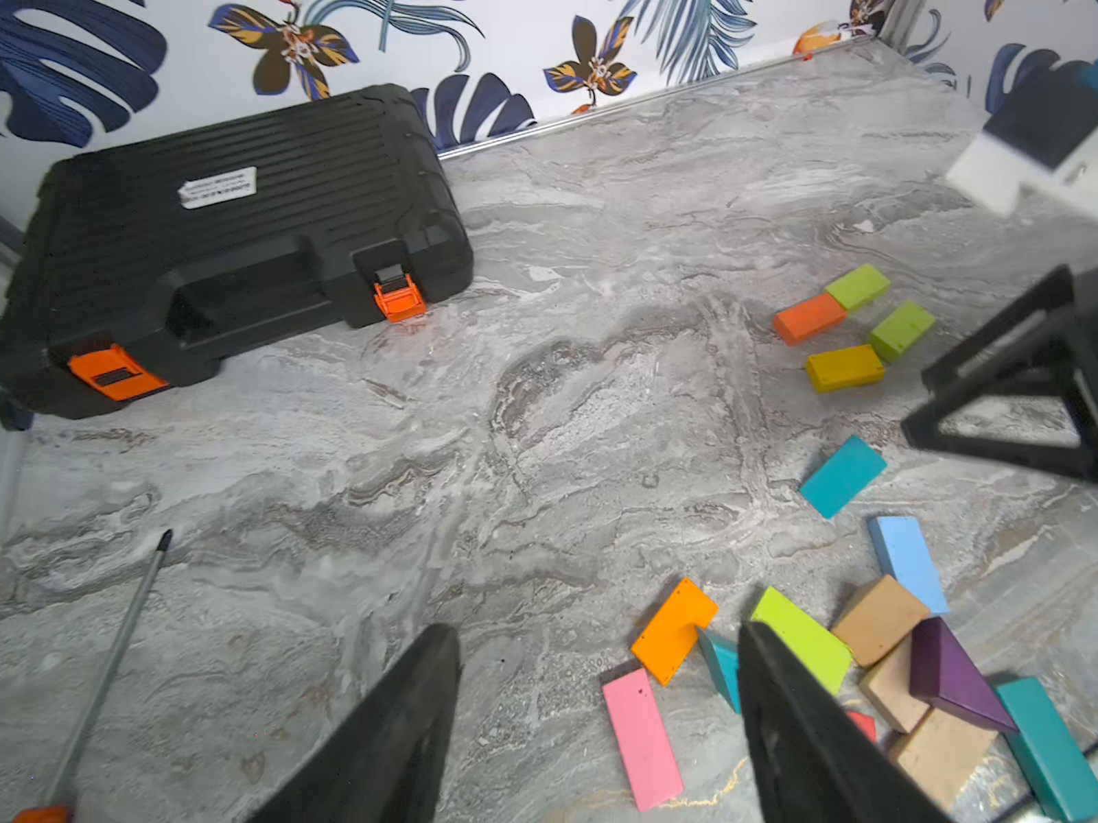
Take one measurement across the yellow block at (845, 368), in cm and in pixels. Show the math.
Real span ≈ 6.4 cm
Edge pixels: (809, 376), (881, 361)
Span in pixels = √((881 - 809)² + (376 - 361)²) = 74 px
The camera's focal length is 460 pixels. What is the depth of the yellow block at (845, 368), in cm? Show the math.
Depth = focal length × real span / span in pixels = 460 × 6.4 / 74 = 39.8 cm
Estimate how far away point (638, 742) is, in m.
0.271
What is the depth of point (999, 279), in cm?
45.9
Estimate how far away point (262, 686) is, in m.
0.300
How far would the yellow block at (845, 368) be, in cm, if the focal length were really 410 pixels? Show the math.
Depth = focal length × real span / span in pixels = 410 × 6.4 / 74 = 35.5 cm
